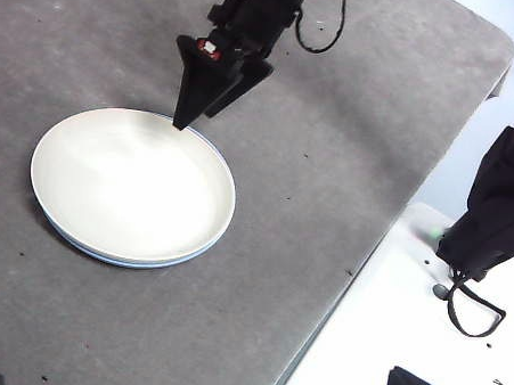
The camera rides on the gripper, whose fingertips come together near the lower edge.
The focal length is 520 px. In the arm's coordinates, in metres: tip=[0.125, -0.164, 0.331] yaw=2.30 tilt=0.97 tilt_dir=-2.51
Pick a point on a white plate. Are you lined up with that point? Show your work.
White plate: pixel (133, 183)
Spot straight below the gripper: below the image
Error right in the image ≈ -0.026 m
Error up in the image ≈ 0.324 m
Image right, in the arm's axes = (cos(yaw), sin(yaw)) = (cos(2.30), sin(2.30)) = (-0.666, 0.746)
Image up, in the arm's axes = (-sin(yaw), cos(yaw)) = (-0.746, -0.666)
Move = error right × image right + error up × image up = -0.026 × (-0.666, 0.746) + 0.324 × (-0.746, -0.666) = (-0.224, -0.235) m
New position = tip + move = (0.125, -0.164) + (-0.224, -0.235) = (-0.099, -0.399) m
Length of the move = √((-0.224)² + (-0.235)²) = 0.325 m
Lined up (within 0.02 m)? 0.325 ≥ 0.02, so no
